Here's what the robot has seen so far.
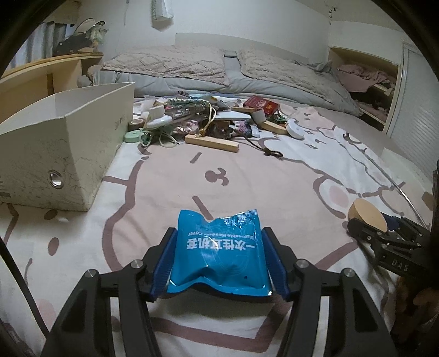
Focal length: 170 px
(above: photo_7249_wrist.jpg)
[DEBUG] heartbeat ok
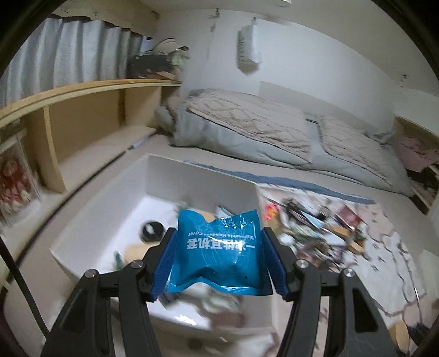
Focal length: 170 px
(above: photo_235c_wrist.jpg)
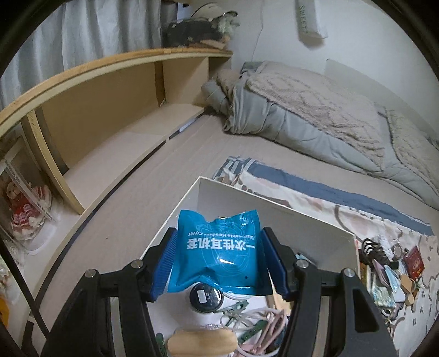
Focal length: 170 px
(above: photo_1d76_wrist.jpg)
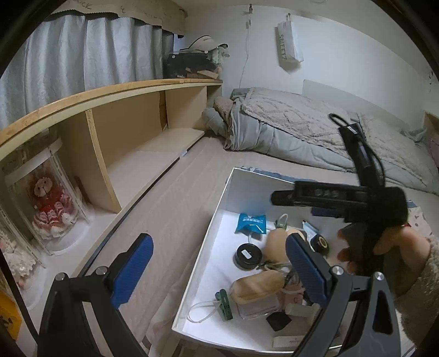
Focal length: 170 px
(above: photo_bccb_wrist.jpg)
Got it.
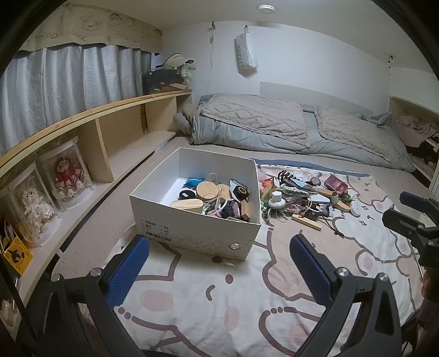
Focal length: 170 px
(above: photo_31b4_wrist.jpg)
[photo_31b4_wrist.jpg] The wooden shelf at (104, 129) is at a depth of 704 mm.
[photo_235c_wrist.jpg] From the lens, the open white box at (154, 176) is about 390 mm away.
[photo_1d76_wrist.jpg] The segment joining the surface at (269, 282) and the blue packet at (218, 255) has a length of 36 mm.
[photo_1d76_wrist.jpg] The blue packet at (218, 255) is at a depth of 95 mm.
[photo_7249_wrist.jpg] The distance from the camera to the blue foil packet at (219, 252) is 96 mm.
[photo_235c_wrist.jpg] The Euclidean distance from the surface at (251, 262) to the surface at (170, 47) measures 1145 mm.
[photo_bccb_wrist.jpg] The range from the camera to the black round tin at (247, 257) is 283 mm.
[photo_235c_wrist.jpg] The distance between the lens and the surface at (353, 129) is 856 mm.
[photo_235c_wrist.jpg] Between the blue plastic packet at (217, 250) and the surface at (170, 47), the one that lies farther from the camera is the surface at (170, 47).
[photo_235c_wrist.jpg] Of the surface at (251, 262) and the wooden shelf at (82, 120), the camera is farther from the wooden shelf at (82, 120).
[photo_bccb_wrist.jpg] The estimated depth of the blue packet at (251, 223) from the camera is 354 mm.
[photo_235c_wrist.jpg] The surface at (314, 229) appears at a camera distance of 320 mm.
